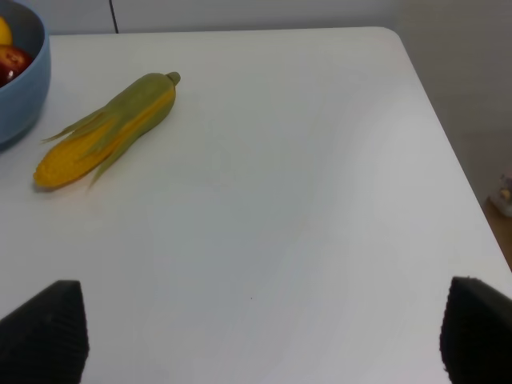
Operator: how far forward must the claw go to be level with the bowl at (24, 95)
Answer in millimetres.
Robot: 357 mm
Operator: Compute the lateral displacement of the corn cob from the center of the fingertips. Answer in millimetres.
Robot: 154 mm to the left
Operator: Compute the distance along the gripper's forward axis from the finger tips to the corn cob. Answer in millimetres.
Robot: 367 mm
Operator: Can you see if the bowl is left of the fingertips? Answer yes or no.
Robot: yes
